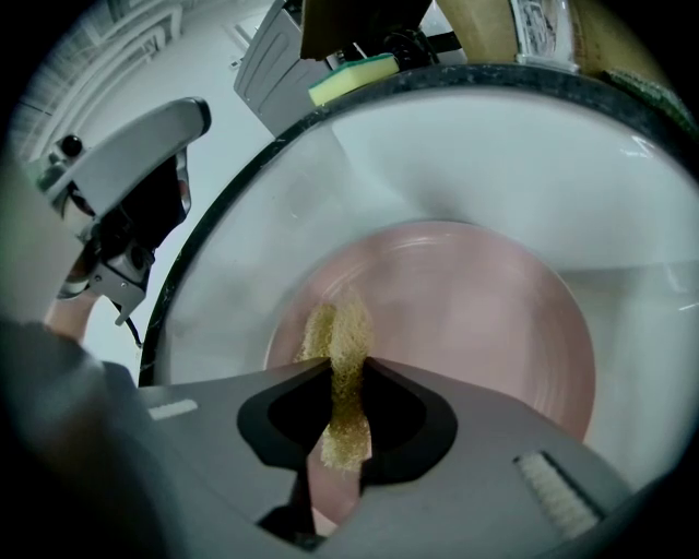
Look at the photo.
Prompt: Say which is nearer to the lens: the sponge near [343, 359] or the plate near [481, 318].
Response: the sponge

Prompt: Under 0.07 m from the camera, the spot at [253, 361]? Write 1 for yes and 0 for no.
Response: 0

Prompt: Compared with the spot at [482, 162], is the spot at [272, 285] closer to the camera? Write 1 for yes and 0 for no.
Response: 0

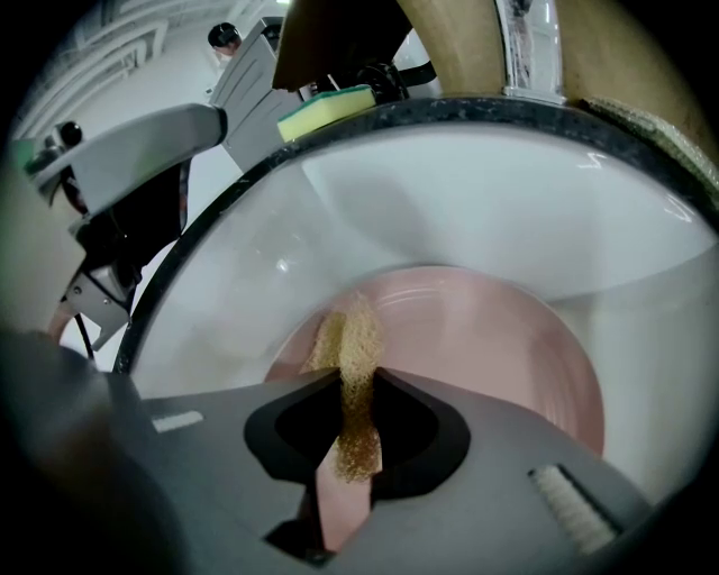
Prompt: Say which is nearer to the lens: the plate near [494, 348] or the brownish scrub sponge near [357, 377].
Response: the brownish scrub sponge

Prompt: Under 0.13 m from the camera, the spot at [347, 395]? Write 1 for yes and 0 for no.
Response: 1

